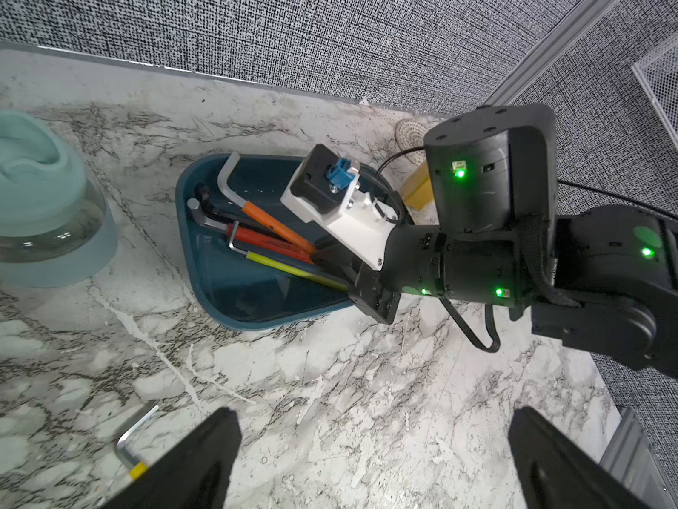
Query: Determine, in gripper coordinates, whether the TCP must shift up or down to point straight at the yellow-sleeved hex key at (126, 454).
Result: Down.
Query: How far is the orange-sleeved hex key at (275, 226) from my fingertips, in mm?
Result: 202 mm.
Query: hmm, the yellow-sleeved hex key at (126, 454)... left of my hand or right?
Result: Left.
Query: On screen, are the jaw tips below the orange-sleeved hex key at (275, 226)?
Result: Yes.
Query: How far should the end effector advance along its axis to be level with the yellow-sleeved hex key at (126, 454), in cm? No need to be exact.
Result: 7 cm.
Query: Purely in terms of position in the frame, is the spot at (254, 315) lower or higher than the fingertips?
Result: Higher.
